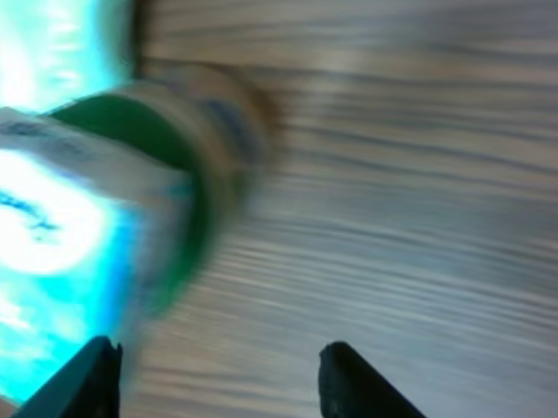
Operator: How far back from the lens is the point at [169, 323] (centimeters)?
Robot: around 25.2 cm
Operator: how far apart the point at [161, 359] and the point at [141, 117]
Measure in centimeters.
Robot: around 18.0 cm
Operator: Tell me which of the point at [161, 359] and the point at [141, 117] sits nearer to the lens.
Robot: the point at [141, 117]
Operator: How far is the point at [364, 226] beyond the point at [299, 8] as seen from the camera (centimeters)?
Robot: around 2.8 cm
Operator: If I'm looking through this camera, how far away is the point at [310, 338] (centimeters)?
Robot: around 22.8 cm
